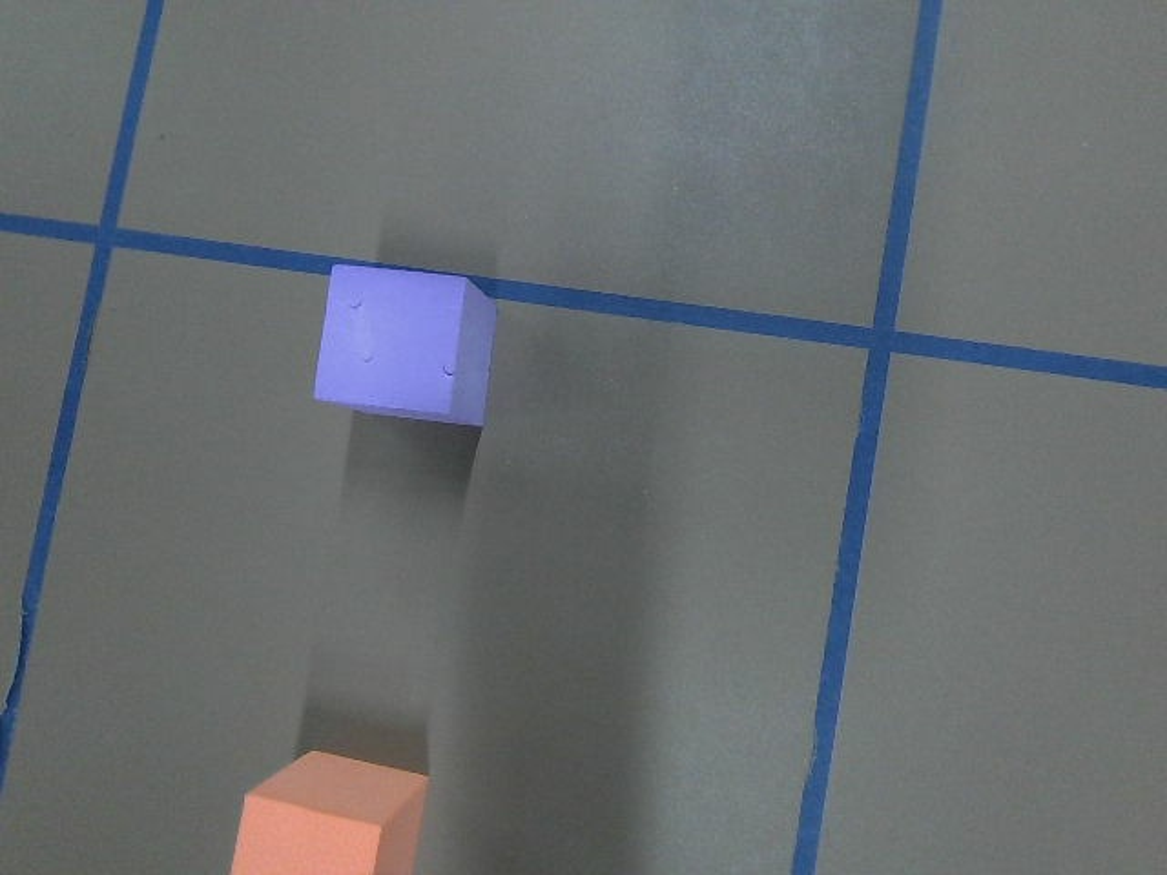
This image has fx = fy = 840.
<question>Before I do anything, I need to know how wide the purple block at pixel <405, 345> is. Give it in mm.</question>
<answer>Approx. 79 mm</answer>
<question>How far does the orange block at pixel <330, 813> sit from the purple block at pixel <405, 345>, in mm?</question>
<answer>Approx. 197 mm</answer>
